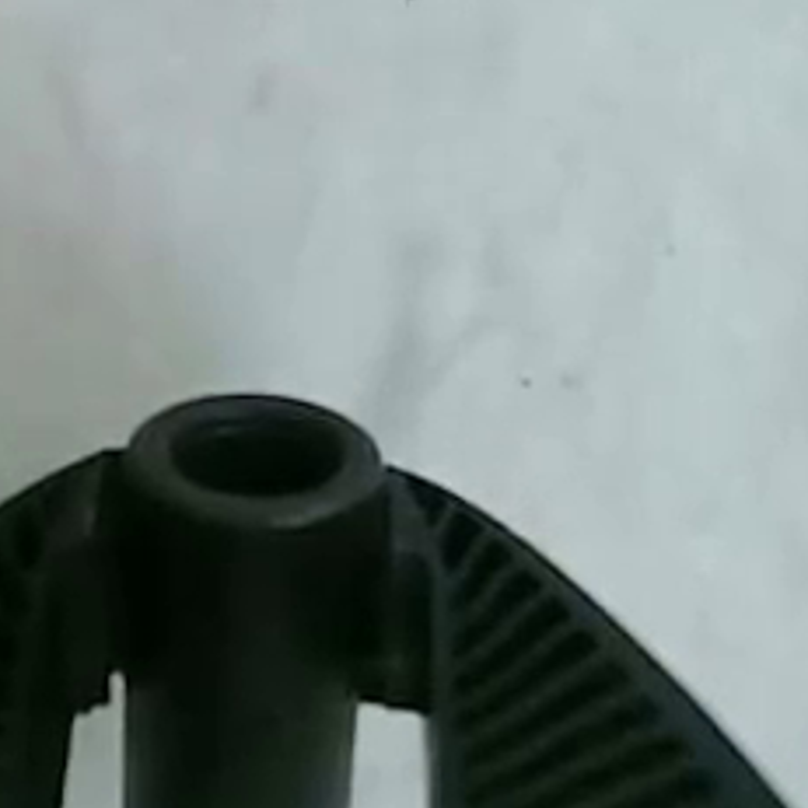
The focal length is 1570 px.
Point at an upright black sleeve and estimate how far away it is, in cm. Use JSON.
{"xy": [246, 690], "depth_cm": 12.3}
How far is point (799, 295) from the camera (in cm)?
16.0
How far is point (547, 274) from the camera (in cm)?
15.8
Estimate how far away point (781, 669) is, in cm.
16.1
